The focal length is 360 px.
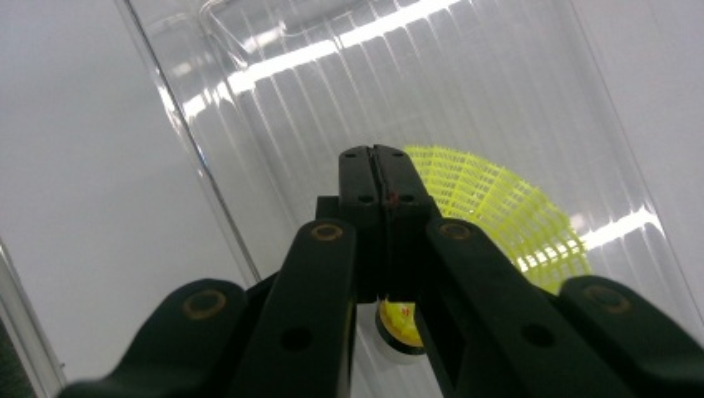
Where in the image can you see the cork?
(397, 325)

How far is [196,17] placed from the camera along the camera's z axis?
156mm

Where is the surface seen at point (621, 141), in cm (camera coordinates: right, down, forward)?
(12.1, -2.6, 16.1)

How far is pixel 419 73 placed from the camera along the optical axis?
0.519 ft

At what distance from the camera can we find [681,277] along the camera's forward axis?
6.45 inches

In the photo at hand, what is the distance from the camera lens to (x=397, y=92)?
0.16 m

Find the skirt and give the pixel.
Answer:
(507, 216)

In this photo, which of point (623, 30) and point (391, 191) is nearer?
point (391, 191)

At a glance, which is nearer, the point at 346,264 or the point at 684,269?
the point at 346,264

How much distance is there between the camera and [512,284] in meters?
0.06

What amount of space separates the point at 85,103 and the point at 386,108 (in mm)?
131

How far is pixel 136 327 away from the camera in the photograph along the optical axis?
15.9cm

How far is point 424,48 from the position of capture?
158 millimetres

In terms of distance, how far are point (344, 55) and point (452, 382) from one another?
13.4 centimetres

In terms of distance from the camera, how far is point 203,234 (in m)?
0.16

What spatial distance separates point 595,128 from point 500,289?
5.40 inches

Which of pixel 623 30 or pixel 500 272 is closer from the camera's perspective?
pixel 500 272

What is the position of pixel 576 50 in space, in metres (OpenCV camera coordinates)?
(0.100, -0.066, 0.159)

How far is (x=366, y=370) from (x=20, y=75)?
0.20 meters
